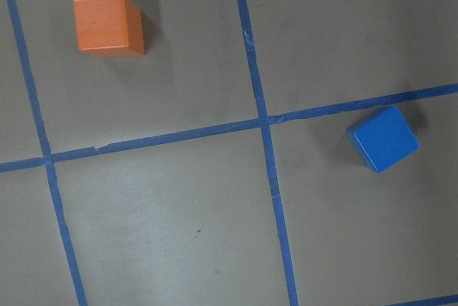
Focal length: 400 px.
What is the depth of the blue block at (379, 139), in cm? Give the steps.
True size ≈ 5.3 cm
Edges: (359, 153), (406, 123)
Size in the image = √((406 - 359)² + (153 - 123)²) = 56 px
Depth = focal length · true size / size in the image = 400 · 5.3 / 56 = 37.9 cm
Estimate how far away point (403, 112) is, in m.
0.44
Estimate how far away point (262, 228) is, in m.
0.46
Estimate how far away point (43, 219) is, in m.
0.46
